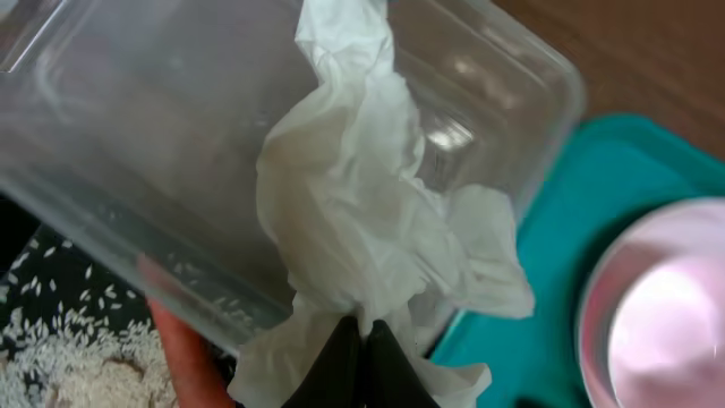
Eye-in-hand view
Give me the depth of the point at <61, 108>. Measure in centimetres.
about 25.3 cm
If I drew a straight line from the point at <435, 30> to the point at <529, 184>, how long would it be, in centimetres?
about 12.2 cm
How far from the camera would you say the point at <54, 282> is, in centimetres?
about 24.8 cm
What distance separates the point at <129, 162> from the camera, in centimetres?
about 25.2 cm
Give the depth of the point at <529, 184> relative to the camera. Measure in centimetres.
about 24.3 cm
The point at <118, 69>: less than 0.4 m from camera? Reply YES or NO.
YES
